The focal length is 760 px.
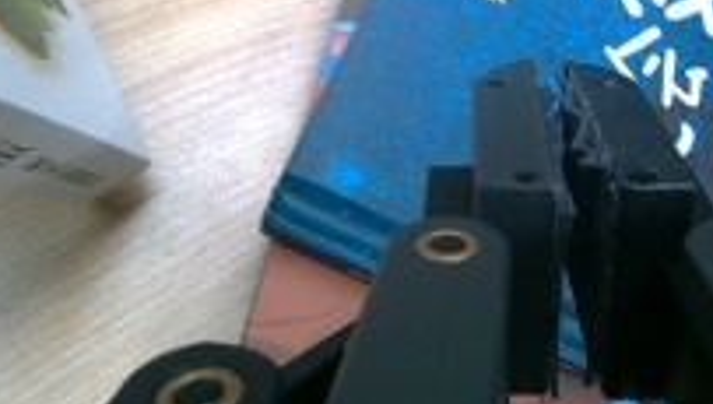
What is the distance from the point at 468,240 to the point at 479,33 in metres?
0.091

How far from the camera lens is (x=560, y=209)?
3.00 inches

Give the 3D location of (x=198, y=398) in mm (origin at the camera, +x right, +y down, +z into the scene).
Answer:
(-12, 15, 65)

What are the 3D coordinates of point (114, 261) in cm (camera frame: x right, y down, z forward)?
(-4.6, 1.1, 15.9)

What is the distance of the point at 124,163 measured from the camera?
14.6 centimetres

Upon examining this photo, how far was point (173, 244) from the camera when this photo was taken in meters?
0.162

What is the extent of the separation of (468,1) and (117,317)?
9.4 cm

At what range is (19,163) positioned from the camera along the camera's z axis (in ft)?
0.397

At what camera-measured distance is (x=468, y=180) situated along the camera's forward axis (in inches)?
3.69

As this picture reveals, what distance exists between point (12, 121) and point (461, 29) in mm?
86

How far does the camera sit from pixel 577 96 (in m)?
0.098

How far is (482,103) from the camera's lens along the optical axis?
0.095 meters

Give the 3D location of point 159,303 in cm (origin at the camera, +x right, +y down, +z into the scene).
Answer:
(-3.7, 1.9, 15.9)

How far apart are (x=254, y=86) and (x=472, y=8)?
0.052 metres

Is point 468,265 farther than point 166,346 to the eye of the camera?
No

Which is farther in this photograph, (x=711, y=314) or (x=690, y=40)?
(x=690, y=40)

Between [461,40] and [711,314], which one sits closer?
[711,314]

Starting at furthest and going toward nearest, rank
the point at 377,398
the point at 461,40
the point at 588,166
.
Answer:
the point at 461,40, the point at 588,166, the point at 377,398

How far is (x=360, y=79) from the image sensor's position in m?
0.148

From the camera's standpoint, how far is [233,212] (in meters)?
0.166

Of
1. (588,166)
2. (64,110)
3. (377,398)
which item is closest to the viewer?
(377,398)

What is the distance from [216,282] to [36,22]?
6.0 cm

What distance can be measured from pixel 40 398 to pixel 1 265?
0.026 m
